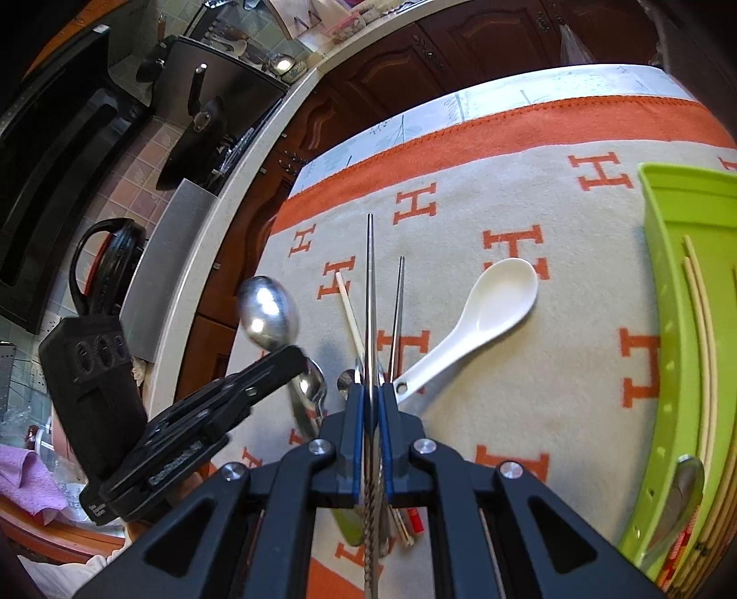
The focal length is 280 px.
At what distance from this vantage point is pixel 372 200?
0.29m

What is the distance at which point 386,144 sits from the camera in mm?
333

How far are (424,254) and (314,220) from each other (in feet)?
0.66

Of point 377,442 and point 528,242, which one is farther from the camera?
point 528,242

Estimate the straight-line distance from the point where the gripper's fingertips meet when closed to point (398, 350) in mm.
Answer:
81

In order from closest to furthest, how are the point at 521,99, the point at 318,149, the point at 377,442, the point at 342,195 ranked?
the point at 377,442, the point at 521,99, the point at 342,195, the point at 318,149

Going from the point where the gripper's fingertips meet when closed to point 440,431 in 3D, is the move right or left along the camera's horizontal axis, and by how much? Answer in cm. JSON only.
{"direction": "right", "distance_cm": 4.4}

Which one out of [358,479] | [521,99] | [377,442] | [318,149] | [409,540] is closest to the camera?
[358,479]

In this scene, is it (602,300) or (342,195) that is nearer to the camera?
(602,300)

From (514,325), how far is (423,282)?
8.1cm

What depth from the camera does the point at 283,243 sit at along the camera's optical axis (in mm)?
396

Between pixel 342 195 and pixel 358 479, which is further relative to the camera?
pixel 342 195

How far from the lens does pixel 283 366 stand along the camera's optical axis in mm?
154

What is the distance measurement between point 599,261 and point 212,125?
32.48 inches

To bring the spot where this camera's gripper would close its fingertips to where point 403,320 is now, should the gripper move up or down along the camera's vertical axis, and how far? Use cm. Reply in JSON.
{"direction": "up", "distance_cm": 3.4}

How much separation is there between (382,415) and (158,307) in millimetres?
485

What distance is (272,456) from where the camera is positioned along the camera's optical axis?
254mm

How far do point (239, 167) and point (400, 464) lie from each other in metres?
0.59

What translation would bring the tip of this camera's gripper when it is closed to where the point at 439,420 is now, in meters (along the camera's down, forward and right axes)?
(0.029, 0.038, 0.043)

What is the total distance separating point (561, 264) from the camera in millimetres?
148

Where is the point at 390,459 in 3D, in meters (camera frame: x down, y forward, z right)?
(0.042, 0.076, 0.006)

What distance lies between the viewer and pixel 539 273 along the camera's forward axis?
6.18 inches

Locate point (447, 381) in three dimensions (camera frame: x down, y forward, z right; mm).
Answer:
(41, 174, 50)

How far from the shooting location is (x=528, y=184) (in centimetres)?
17.9

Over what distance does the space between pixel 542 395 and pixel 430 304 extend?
103 mm

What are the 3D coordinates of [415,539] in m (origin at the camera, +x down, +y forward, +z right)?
(0.147, 0.142, 0.031)

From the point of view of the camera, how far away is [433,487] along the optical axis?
6.6cm
